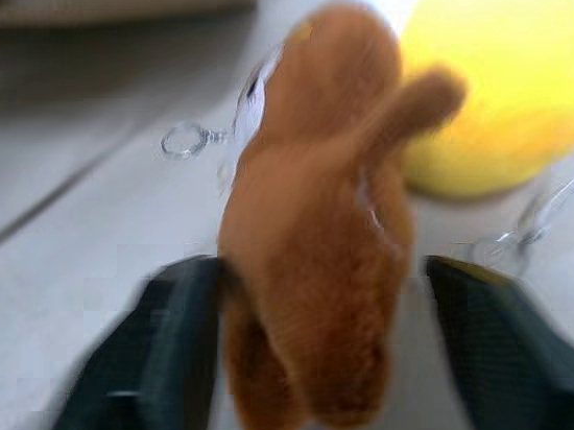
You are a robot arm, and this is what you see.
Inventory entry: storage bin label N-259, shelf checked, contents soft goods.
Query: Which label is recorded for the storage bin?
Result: The storage bin's label is N-259.
Query: What's the depth to the point at pixel x=315, y=238 (cm)?
Result: 7.2
Query: Straight-line distance, pixel x=460, y=397 to pixel x=92, y=291 (cm)?
Result: 10.8
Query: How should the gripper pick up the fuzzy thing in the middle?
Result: Gently squeeze its soft body
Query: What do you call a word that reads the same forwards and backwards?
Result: A palindrome
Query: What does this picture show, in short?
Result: It is a blurry close-up of a soft brown toy between two dark gripper fingers, with something yellow nearby.
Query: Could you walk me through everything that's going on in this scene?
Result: A brown, fuzzy plush toy lies on a pale surface between two dark, blurry gripper fingers. A bright yellow rounded object sits at the upper right, and clear loops or rings are visible on either side of the toy. Part of another object shows at the top left edge.
